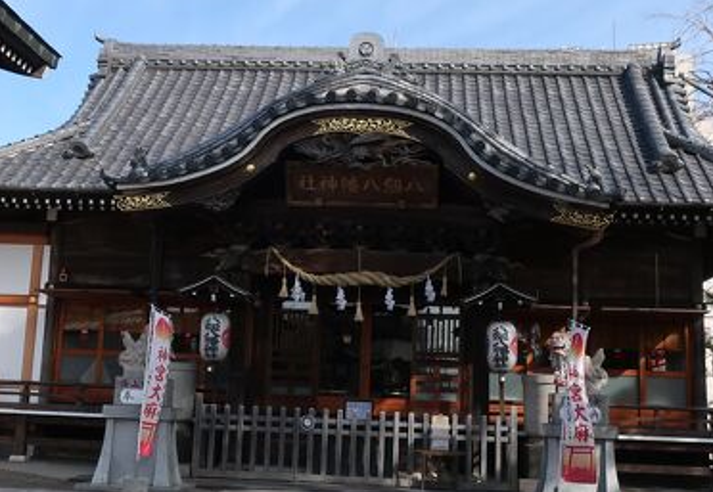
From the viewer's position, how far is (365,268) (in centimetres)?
1376

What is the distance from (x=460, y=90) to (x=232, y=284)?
8000 mm

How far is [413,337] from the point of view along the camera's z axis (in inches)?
574

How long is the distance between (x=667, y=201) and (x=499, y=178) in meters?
3.15

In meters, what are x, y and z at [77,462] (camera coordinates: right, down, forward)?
(-4.82, 3.74, 14.62)

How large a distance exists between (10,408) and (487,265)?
26.9ft

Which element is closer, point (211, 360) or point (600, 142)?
point (211, 360)

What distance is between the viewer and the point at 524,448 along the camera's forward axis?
14059 millimetres

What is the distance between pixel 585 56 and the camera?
19.7 meters

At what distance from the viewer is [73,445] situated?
14406mm

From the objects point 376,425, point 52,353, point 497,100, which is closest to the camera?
point 376,425

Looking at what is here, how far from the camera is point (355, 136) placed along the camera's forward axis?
13301 mm

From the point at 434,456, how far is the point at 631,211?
16.9 ft

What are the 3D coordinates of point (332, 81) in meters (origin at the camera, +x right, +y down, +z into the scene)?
(-0.36, -2.46, 12.61)

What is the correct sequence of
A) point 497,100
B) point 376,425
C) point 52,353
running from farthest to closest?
point 497,100 > point 52,353 > point 376,425

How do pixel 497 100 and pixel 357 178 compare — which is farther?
pixel 497 100

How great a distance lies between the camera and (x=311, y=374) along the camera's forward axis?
1453 cm

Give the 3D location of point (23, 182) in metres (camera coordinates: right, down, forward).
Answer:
(-5.76, -1.10, 14.50)

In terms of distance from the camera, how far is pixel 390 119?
12635mm

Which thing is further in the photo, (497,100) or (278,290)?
(497,100)

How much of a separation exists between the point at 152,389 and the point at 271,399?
3.58m

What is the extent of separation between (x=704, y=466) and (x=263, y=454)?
7174 mm

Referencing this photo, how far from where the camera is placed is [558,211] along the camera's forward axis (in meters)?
12.7
